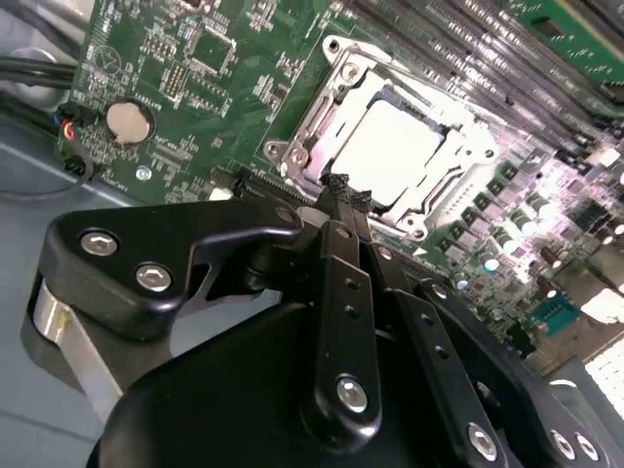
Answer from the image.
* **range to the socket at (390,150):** 0.186m
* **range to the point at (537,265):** 0.229m
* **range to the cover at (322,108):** 0.178m
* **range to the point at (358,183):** 0.196m
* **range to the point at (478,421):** 0.068m
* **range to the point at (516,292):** 0.240m
